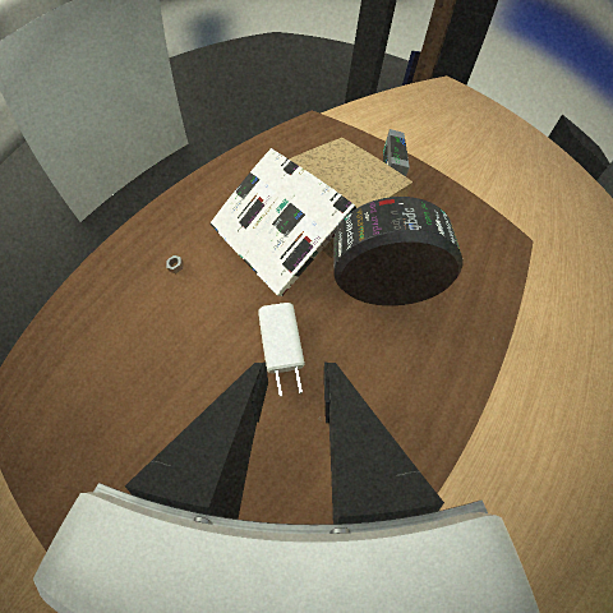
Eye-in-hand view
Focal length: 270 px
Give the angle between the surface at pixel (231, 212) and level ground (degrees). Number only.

33

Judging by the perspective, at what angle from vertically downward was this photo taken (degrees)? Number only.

25

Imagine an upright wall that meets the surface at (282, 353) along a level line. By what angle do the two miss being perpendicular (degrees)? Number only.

0

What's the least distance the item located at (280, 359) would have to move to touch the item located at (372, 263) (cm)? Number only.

3.3

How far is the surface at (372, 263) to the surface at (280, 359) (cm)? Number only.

8.1

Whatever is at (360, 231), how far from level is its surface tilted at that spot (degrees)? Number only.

48

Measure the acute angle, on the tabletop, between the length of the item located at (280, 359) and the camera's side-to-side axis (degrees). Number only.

79

